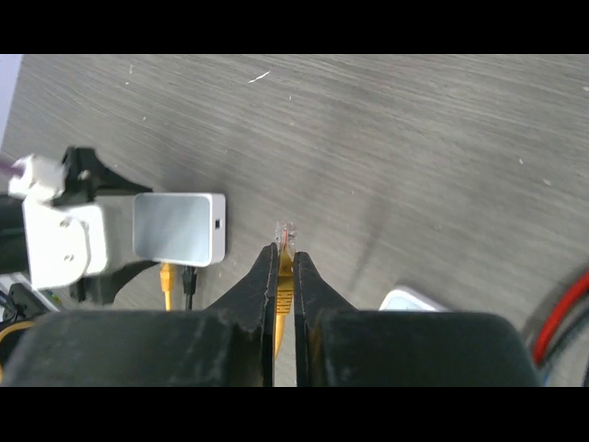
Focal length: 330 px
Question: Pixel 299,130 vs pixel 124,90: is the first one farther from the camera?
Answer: no

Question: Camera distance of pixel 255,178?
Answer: approximately 32.2 centimetres

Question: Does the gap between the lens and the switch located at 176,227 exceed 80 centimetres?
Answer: no

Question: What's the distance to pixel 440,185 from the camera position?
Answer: approximately 25.2 centimetres

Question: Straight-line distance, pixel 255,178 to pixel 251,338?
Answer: approximately 27.5 centimetres

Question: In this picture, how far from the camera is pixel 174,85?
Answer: approximately 36.6 centimetres

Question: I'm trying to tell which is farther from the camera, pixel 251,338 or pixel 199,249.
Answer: pixel 199,249

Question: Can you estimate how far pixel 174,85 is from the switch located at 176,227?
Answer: approximately 16.7 centimetres

